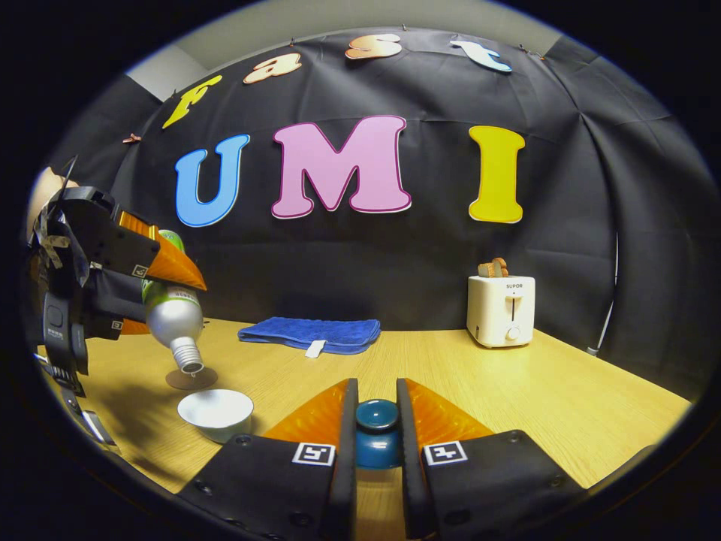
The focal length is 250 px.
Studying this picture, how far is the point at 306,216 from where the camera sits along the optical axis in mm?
633

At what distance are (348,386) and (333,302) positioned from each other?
56.6 centimetres

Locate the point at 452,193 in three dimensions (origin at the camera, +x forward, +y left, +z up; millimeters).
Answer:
(562, -235, 228)

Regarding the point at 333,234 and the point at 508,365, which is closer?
the point at 508,365

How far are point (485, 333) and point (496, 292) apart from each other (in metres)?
0.105

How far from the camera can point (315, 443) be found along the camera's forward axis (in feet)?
0.226

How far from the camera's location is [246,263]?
2.265 feet

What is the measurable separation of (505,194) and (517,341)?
1.375 feet

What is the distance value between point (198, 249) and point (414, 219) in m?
0.707

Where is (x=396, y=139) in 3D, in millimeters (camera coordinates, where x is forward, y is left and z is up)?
(544, -90, 393)

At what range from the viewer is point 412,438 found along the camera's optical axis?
7.1 cm

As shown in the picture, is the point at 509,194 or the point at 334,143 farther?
the point at 334,143

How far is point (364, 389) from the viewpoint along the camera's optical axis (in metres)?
0.324

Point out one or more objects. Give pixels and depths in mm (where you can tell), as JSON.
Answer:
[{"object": "water bottle", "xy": [173, 320]}, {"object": "teacup lid", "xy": [376, 433], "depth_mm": 89}]

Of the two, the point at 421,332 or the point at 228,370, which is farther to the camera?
the point at 421,332

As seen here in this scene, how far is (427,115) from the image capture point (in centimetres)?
51.4

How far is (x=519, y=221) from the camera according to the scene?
539 mm

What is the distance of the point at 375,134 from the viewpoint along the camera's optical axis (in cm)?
54.8
